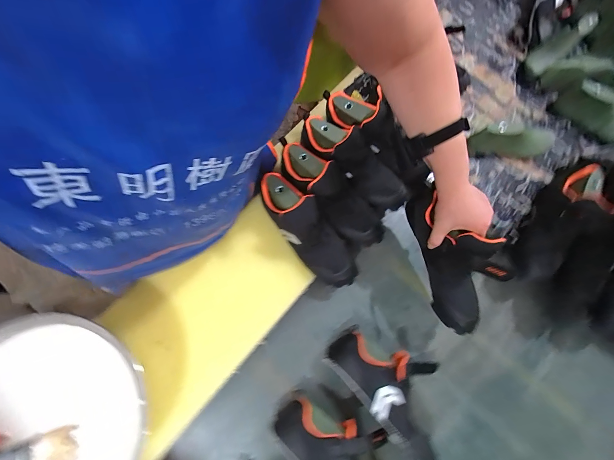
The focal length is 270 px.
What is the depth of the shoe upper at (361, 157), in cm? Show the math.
Endpoints: (308, 117), (404, 201)
Real size ≈ 26.9 cm
Apparent size = √((404 − 308)² + (201 − 117)²) = 128 px
Depth = focal length × real size ÷ apparent size = 270 × 26.9 ÷ 128 = 56.7 cm
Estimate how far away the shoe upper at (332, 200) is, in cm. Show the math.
Endpoints: (286, 145), (379, 241)
Real size ≈ 27.7 cm
Apparent size = √((379 − 286)² + (241 − 145)²) = 134 px
Depth = focal length × real size ÷ apparent size = 270 × 27.7 ÷ 134 = 55.8 cm
